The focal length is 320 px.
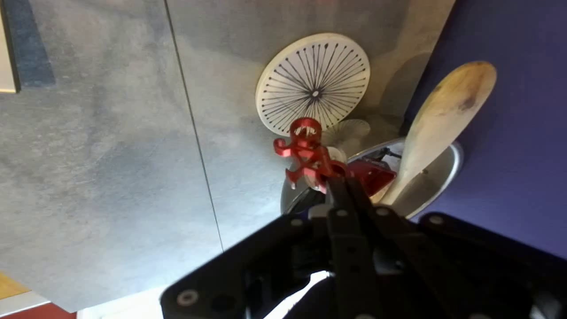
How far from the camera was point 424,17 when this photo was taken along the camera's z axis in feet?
0.888

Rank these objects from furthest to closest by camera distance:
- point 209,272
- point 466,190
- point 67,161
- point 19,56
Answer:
point 466,190 > point 67,161 > point 19,56 > point 209,272

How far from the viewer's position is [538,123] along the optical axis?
27.4 centimetres

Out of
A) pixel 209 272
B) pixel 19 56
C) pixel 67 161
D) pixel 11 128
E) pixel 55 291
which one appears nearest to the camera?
pixel 209 272

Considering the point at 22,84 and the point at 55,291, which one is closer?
the point at 22,84

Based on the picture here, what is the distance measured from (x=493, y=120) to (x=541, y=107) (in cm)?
4.0

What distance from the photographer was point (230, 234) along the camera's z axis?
0.444 metres

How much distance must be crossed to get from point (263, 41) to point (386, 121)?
0.133m

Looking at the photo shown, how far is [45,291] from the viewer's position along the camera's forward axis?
0.395 meters

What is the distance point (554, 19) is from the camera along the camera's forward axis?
23.8cm

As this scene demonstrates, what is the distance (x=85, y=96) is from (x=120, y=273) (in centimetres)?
28.6

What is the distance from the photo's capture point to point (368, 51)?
278 millimetres

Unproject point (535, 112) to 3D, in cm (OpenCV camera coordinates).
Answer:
(20.9, -4.0, 27.3)

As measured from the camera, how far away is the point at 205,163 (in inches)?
12.47

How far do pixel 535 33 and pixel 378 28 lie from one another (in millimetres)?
117

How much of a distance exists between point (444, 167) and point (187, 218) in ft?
0.969

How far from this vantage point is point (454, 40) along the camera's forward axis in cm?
29.6

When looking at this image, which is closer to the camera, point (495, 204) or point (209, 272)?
point (209, 272)

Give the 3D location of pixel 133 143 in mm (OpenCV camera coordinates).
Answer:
(-125, -14, 269)

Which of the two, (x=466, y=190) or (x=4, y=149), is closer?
(x=4, y=149)

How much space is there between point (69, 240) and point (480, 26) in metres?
0.440

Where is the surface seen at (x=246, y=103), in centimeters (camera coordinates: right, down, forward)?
(-3.3, -4.9, 27.6)

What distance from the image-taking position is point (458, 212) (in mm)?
387
